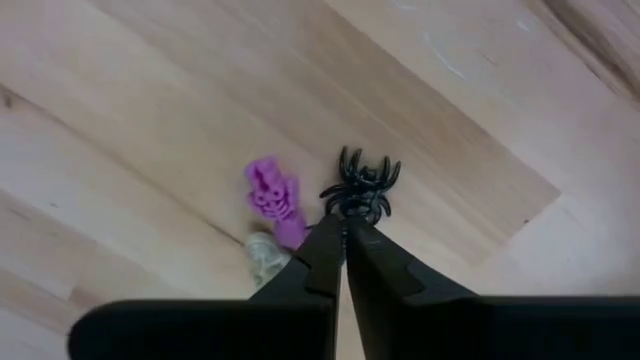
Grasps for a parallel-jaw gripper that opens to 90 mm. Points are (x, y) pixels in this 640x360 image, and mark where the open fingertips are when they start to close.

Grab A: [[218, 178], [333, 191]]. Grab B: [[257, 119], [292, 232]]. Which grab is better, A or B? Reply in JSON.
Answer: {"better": "A", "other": "finger_hits_object"}

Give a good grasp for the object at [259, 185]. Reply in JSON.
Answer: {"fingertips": [[233, 185], [323, 197]]}

